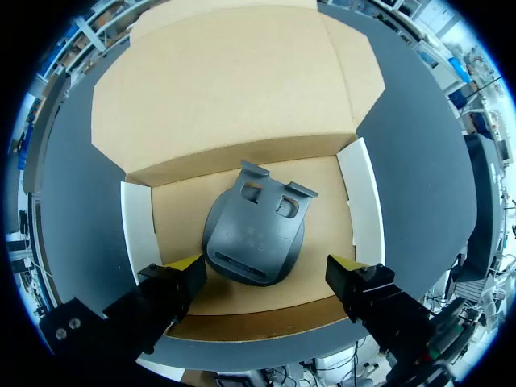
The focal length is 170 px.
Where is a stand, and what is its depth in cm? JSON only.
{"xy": [254, 234], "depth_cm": 13.3}
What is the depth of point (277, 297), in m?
0.143
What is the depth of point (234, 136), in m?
0.111
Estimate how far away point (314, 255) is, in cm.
14.7
